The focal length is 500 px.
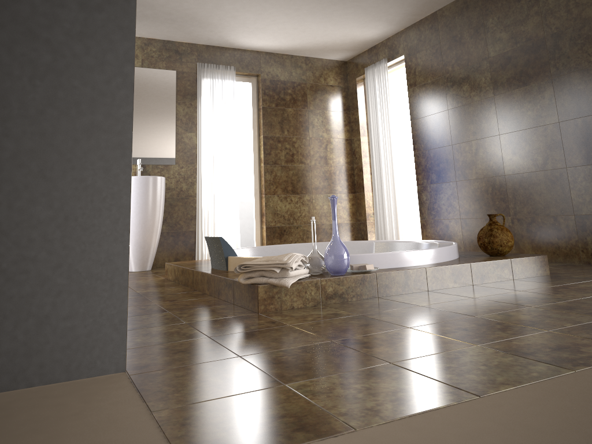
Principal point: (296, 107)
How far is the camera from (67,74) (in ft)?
5.17

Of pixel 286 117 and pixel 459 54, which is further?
pixel 286 117

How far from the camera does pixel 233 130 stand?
5824 millimetres

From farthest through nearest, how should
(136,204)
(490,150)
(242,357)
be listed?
(136,204) → (490,150) → (242,357)

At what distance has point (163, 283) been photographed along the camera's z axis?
3688 mm

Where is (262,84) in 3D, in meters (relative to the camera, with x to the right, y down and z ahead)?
(-0.42, -0.28, 6.17)

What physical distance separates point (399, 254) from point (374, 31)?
11.1ft

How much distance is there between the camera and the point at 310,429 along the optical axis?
1.00 meters

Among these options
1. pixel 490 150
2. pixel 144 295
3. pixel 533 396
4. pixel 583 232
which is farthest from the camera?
pixel 490 150

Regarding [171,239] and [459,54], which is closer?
[459,54]

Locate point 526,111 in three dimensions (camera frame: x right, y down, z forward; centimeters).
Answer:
(194, 4, 419)

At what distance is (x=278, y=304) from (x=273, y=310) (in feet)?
0.11

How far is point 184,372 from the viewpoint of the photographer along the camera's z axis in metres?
1.43

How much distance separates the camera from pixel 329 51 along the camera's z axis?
6380 mm

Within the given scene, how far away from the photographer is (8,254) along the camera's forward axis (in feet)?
4.60

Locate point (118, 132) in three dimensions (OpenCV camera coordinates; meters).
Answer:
(-0.57, 0.08, 1.61)

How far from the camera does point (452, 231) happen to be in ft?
16.0

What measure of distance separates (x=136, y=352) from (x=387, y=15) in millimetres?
4348

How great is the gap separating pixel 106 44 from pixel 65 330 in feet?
2.86

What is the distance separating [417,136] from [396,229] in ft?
3.49

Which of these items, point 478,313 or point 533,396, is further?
point 478,313

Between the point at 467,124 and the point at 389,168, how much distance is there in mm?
1244

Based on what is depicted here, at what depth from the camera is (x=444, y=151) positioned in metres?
5.04
